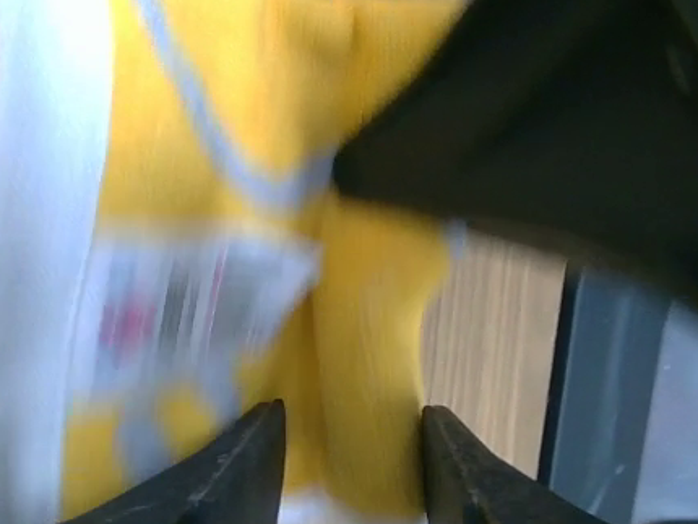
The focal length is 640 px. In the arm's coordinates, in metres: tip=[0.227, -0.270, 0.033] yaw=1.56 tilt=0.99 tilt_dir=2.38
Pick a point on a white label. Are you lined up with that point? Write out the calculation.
White label: pixel (171, 309)
Going straight down, the gripper lands at: (351, 415)
Gap right in the image ≈ -0.043 m
Gap up in the image ≈ 0.031 m
Image right, in the arm's axes = (cos(yaw), sin(yaw)) = (cos(1.56), sin(1.56)) = (0.011, 1.000)
Image up, in the arm's axes = (-sin(yaw), cos(yaw)) = (-1.000, 0.011)
Move = gap right × image right + gap up × image up = -0.043 × (0.011, 1.000) + 0.031 × (-1.000, 0.011) = (-0.031, -0.043) m
Target = tip + move = (0.227, -0.270) + (-0.031, -0.043) = (0.196, -0.313) m
Length of the move = √((-0.031)² + (-0.043)²) = 0.053 m
Lined up (within 0.02 m)? 0.053 ≥ 0.02, so no
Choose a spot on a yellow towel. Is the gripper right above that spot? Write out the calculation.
Yellow towel: pixel (156, 268)
Going straight down, the gripper lands at: (351, 415)
Gap right in the image ≈ -0.046 m
Gap up in the image ≈ 0.039 m
Image right, in the arm's axes = (cos(yaw), sin(yaw)) = (cos(1.56), sin(1.56)) = (0.011, 1.000)
Image up, in the arm's axes = (-sin(yaw), cos(yaw)) = (-1.000, 0.011)
Move = gap right × image right + gap up × image up = -0.046 × (0.011, 1.000) + 0.039 × (-1.000, 0.011) = (-0.040, -0.046) m
Target = tip + move = (0.227, -0.270) + (-0.040, -0.046) = (0.187, -0.316) m
Length of the move = √((-0.040)² + (-0.046)²) = 0.061 m
Lined up (within 0.02 m)? 0.061 ≥ 0.02, so no
